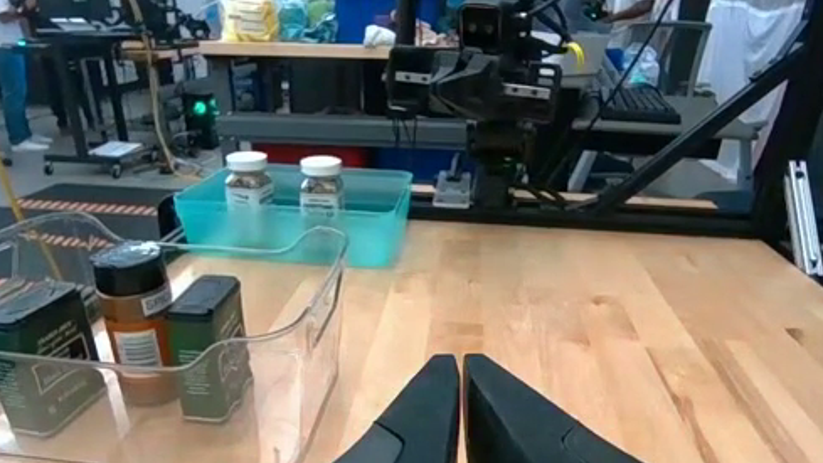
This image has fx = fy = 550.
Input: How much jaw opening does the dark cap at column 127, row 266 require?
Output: Roughly 1.7 inches.
